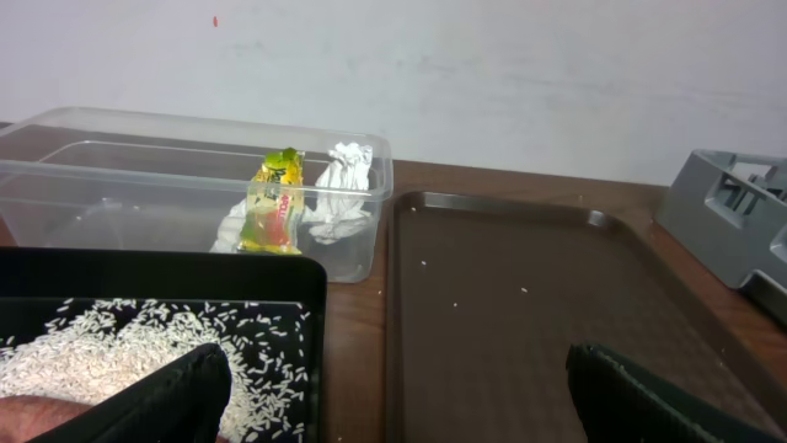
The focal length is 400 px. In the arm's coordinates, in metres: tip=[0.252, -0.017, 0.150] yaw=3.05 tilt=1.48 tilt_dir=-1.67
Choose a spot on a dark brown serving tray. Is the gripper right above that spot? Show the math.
Dark brown serving tray: pixel (523, 278)
Spot straight below the gripper: below the picture
Gap right in the picture ≈ 0.148 m
Gap up in the picture ≈ 0.246 m
Picture right, in the arm's axes = (cos(yaw), sin(yaw)) = (cos(3.05), sin(3.05)) = (-0.996, 0.091)
Picture up, in the arm's axes = (-sin(yaw), cos(yaw)) = (-0.091, -0.996)
Move = gap right × picture right + gap up × picture up = 0.148 × (-0.996, 0.091) + 0.246 × (-0.091, -0.996) = (-0.170, -0.232) m
New position = tip + move = (0.252, -0.017) + (-0.170, -0.232) = (0.082, -0.249) m
Length of the move = √((-0.170)² + (-0.232)²) = 0.288 m
Lined up (within 0.02 m)? 0.288 ≥ 0.02, so no
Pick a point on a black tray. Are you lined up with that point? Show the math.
Black tray: pixel (51, 276)
Spot straight below the gripper: below the picture
Gap right in the picture ≈ -0.244 m
Gap up in the picture ≈ 0.168 m
Picture right, in the arm's axes = (cos(yaw), sin(yaw)) = (cos(3.05), sin(3.05)) = (-0.996, 0.091)
Picture up, in the arm's axes = (-sin(yaw), cos(yaw)) = (-0.091, -0.996)
Move = gap right × picture right + gap up × picture up = -0.244 × (-0.996, 0.091) + 0.168 × (-0.091, -0.996) = (0.228, -0.190) m
New position = tip + move = (0.252, -0.017) + (0.228, -0.190) = (0.480, -0.207) m
Length of the move = √(0.228² + (-0.190)²) = 0.297 m
Lined up (within 0.02 m)? 0.297 ≥ 0.02, so no
